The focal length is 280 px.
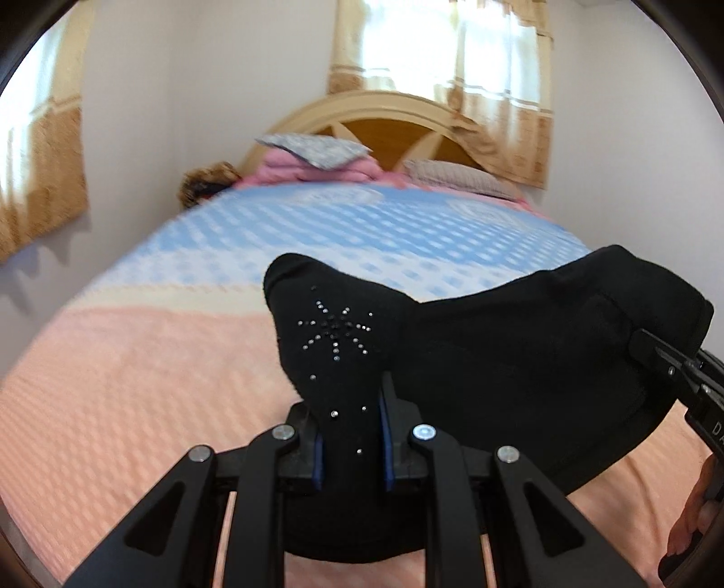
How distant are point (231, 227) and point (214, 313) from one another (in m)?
0.391

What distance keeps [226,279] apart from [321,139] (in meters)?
1.066

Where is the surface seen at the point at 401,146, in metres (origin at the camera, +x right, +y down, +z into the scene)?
(0.282, -0.960, 1.409)

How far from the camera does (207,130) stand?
54.68 inches

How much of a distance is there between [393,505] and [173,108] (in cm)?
219.7

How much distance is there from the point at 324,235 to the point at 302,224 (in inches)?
4.32

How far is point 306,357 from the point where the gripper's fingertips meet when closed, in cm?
4.0

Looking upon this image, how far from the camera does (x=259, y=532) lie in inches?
1.64

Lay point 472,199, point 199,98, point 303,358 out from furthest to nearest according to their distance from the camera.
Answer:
point 199,98 > point 472,199 > point 303,358

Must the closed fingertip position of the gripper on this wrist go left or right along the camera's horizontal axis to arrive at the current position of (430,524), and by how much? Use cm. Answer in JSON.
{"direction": "right", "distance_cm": 1.8}

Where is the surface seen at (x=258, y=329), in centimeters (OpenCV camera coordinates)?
(-12.1, 2.7, 33.6)

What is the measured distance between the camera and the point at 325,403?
0.090m

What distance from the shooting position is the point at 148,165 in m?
1.164

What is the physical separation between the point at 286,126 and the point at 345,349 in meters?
1.764

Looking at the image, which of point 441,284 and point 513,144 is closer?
point 441,284

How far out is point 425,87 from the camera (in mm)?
1216

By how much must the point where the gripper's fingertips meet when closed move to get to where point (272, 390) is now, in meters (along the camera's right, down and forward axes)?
(-0.082, 0.047, 0.132)

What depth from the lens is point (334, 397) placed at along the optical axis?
3.55 inches

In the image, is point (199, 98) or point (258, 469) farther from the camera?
point (199, 98)

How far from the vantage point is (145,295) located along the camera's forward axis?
383 millimetres

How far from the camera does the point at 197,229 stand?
64.3 centimetres

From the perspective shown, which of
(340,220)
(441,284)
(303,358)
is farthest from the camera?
(340,220)

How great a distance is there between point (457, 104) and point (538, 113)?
1.903 feet

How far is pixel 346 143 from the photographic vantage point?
1.138 metres

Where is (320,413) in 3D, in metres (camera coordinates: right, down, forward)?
(-0.011, 0.036, 0.090)

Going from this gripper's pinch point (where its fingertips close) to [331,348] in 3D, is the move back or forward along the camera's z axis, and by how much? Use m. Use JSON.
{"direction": "back", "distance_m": 0.031}

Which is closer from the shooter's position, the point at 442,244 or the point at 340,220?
the point at 442,244
